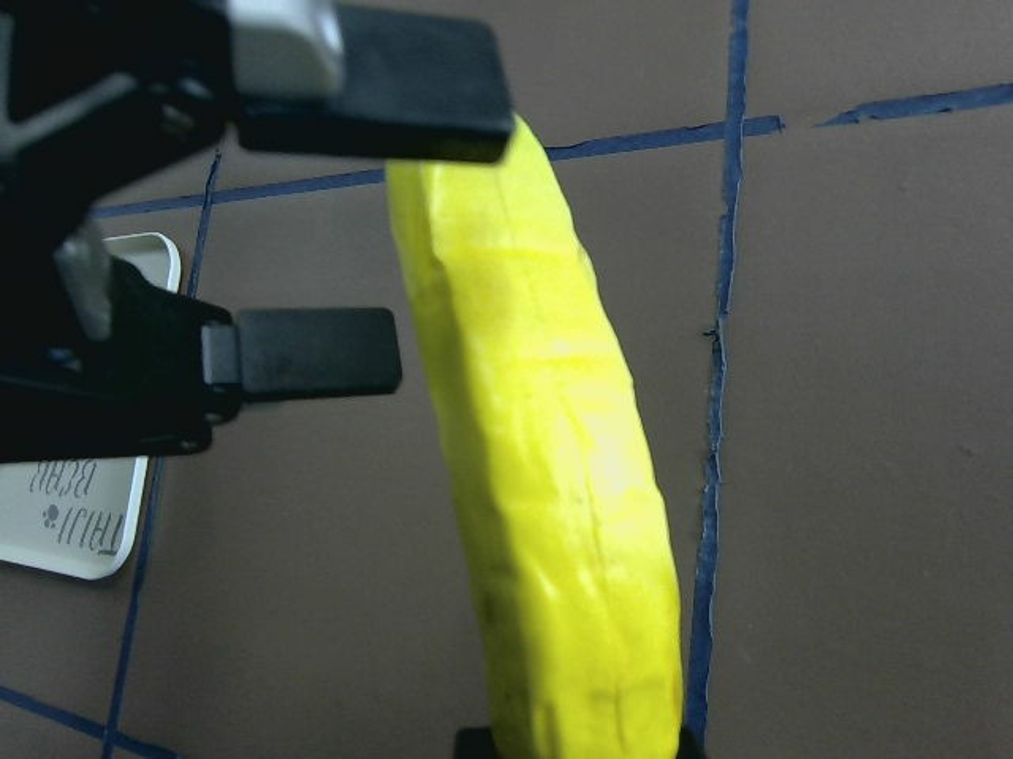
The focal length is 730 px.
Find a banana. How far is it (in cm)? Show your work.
Position in the image: (557, 498)
Edges: (447, 467), (641, 428)
Size in pixels = √((641 − 447)² + (467 − 428)²) = 198 px
Actual size ≈ 4.0 cm
Distance from the camera = focal length × actual size / size in pixels = 730 × 4.0 / 198 = 14.7 cm
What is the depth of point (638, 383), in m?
0.386
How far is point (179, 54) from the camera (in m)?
0.108
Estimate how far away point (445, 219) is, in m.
0.152
